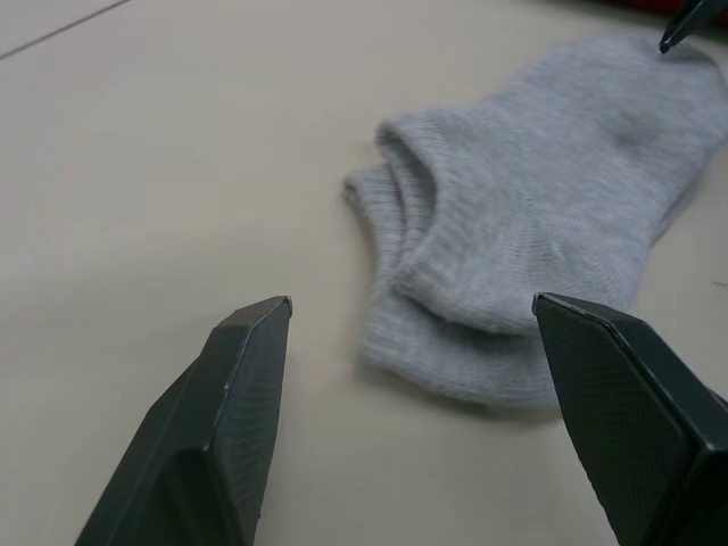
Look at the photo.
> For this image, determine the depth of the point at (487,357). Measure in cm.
Its depth is about 10.6 centimetres.
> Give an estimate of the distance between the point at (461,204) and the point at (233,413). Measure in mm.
It's about 79 millimetres.
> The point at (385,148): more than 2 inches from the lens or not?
Yes.
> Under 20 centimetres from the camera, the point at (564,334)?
Yes.
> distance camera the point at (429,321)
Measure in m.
About 0.104 metres from the camera.
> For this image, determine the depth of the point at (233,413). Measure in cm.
About 6.3 centimetres from the camera.
